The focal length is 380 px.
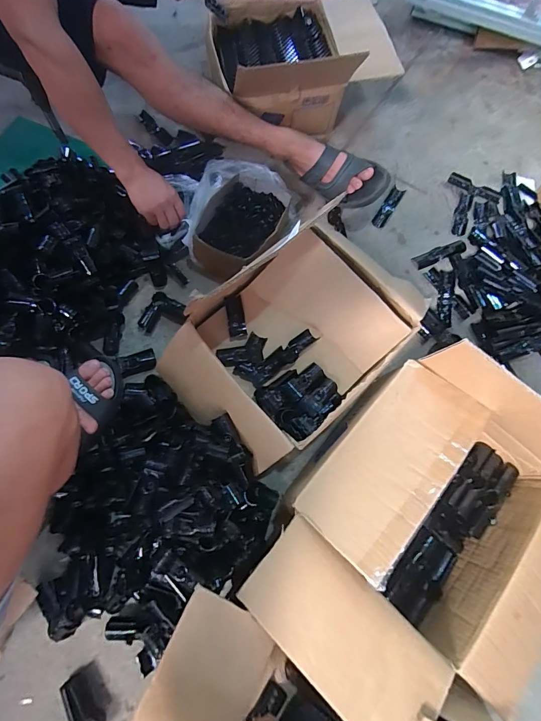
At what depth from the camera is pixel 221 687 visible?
19.84 inches

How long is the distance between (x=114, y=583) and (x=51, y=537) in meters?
0.138

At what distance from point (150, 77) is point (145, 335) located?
481mm

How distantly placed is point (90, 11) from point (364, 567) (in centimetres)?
96.0

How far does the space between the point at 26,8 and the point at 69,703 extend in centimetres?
102.7

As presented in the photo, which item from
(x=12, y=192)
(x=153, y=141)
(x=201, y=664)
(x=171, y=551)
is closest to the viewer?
(x=201, y=664)

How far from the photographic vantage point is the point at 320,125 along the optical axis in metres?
0.902

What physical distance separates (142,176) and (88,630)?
0.801 metres

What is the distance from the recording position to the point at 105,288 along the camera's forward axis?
738 millimetres

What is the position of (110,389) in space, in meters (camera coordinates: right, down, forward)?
(-0.286, 0.047, 0.655)

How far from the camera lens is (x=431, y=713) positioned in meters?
0.521

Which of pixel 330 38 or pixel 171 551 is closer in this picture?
pixel 171 551

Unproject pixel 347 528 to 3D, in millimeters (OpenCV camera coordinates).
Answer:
(101, 223, 557)

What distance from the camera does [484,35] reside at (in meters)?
1.042

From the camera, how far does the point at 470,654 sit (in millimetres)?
564

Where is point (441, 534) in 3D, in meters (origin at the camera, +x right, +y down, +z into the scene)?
(0.277, 0.280, 0.693)

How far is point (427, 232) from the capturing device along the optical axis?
0.900 metres

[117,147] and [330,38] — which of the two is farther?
[330,38]

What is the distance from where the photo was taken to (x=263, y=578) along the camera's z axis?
1.740ft

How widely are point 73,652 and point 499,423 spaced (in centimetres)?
74.3

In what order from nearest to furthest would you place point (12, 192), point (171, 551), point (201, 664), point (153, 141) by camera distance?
point (201, 664) → point (171, 551) → point (12, 192) → point (153, 141)

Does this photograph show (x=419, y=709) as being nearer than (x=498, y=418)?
Yes

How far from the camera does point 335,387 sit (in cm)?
67.8
